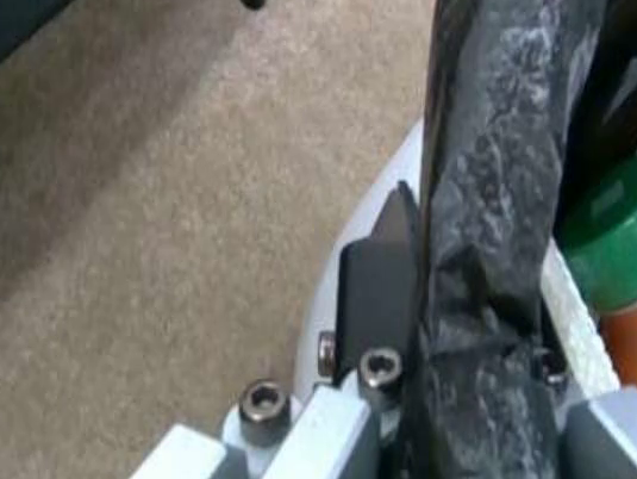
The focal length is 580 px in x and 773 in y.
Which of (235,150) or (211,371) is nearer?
(211,371)

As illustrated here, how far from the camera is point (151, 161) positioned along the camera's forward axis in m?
0.495

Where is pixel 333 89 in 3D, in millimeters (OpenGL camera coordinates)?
(16, 110, -574)

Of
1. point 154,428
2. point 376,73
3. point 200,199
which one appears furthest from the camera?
point 376,73

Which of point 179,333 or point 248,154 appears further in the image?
point 248,154

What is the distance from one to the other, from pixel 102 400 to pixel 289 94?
0.262 metres

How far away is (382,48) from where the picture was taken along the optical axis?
61.0cm

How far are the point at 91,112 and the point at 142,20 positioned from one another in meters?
0.088

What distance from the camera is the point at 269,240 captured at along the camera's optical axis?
0.498 meters

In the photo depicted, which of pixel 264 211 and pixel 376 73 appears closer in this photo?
pixel 264 211

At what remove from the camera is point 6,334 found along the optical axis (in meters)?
0.419

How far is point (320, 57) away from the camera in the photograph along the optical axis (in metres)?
0.583

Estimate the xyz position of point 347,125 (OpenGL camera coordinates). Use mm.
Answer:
(29, 82, -561)

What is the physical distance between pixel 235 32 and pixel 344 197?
16.2 centimetres

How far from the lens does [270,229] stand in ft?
1.644

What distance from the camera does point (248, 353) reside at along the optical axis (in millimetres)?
458

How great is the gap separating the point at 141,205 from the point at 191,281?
0.063 meters

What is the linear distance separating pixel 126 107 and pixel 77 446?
213 millimetres

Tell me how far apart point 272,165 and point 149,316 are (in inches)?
5.77

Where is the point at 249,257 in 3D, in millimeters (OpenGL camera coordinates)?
(-55, -11, -487)

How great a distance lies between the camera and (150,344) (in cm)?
44.2

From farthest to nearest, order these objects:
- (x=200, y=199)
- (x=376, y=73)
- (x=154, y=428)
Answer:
(x=376, y=73), (x=200, y=199), (x=154, y=428)

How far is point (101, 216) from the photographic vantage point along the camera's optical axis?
1.532 feet
